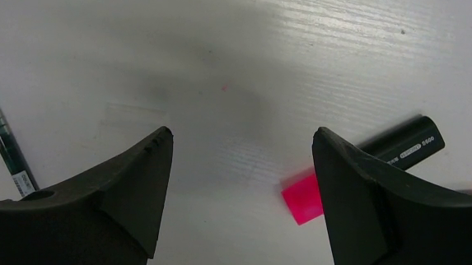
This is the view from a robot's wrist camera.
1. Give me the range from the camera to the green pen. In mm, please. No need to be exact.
213
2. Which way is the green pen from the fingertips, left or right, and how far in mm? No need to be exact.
left 159
